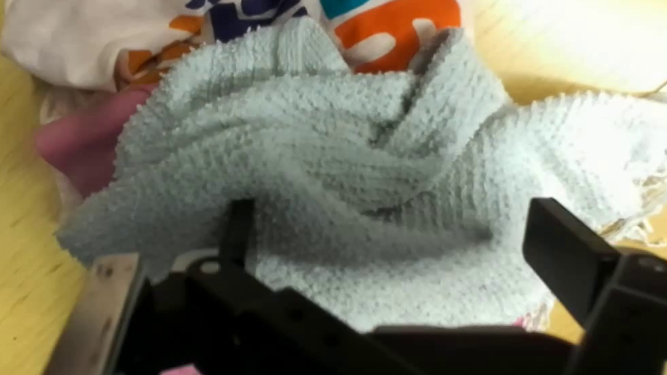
**Note to self: check how much farther the spot at (302, 51) is from the camera than the spot at (340, 345).**
Approximately 0.107m.

**Estimate the camera's range to the spot at (492, 207).**
Roughly 0.190m.

**What's the range from the camera to the spot at (361, 241)?**
That's 0.179m.

